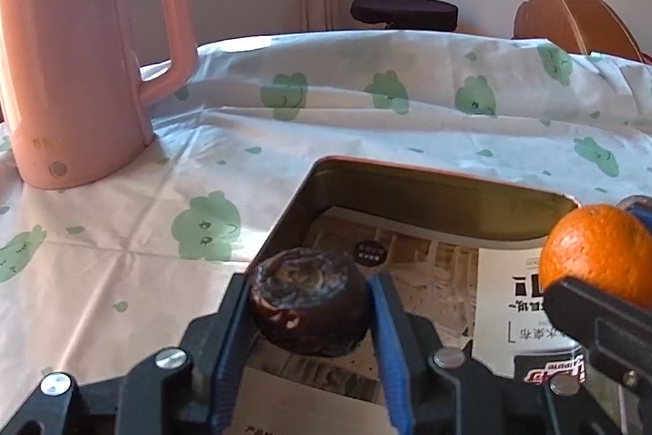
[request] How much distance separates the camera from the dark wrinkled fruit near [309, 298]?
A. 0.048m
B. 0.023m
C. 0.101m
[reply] C
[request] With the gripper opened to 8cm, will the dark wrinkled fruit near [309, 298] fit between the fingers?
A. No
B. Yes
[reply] B
